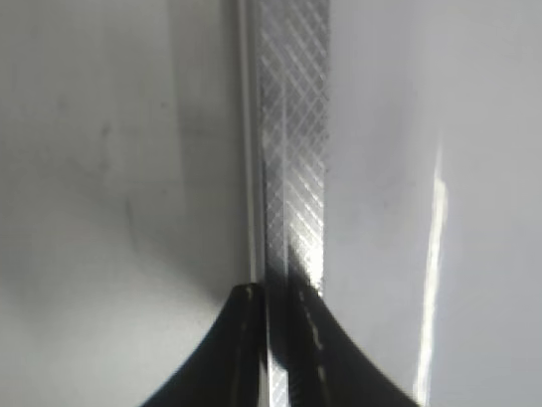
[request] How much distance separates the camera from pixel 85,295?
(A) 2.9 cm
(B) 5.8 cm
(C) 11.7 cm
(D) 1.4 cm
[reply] (C)
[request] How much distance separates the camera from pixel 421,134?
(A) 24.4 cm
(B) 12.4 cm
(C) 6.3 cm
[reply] (B)
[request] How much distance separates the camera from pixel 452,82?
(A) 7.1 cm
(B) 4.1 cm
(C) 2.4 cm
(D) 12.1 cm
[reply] (D)
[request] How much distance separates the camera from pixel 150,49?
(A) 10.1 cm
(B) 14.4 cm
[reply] (A)
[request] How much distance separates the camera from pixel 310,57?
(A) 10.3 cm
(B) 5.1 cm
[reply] (A)
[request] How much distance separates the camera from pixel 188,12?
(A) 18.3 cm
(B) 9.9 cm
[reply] (B)
